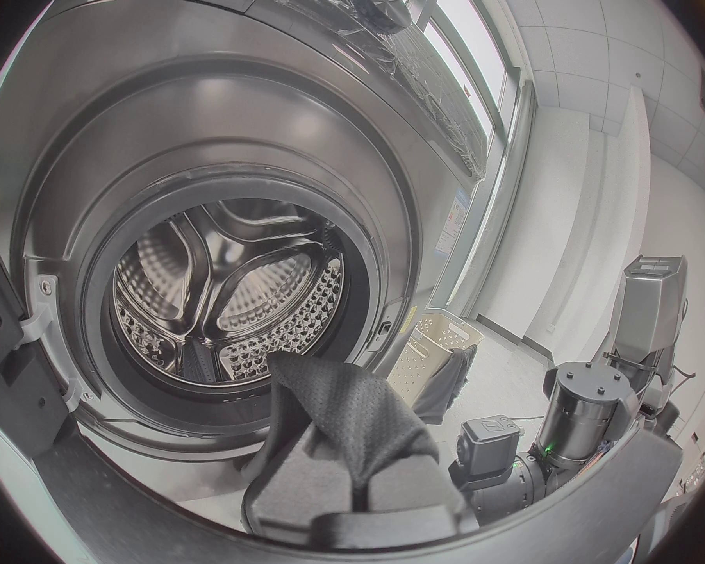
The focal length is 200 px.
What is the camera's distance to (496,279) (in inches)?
75.36

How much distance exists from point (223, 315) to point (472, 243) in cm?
205.4

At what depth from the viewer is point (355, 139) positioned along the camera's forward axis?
0.150 meters

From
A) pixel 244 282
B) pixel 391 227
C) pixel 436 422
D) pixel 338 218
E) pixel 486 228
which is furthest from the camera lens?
pixel 486 228

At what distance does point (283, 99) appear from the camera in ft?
0.343

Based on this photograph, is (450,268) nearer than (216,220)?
No

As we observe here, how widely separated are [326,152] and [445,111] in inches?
6.22

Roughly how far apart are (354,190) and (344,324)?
20.8 centimetres

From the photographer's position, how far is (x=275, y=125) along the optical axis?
113 mm

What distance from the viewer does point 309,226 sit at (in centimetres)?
49.1

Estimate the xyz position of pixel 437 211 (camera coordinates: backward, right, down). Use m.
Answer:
(-0.258, 0.118, -0.098)

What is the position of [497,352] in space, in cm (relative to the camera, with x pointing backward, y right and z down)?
(-149.9, 127.0, 63.3)

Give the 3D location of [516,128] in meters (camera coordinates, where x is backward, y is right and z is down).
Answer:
(-1.363, 1.669, -1.551)

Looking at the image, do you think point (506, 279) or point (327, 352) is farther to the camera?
point (506, 279)

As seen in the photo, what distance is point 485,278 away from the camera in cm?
192.9

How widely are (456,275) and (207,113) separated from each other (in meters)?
2.128

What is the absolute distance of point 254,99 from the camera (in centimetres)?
9.5

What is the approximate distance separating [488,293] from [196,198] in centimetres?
247.9

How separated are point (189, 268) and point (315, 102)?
1.308ft

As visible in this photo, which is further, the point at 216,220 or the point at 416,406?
the point at 416,406

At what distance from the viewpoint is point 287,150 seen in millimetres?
129

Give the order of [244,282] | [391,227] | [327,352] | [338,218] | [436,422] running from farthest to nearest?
[436,422] > [244,282] > [327,352] > [391,227] > [338,218]

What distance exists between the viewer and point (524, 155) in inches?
57.98
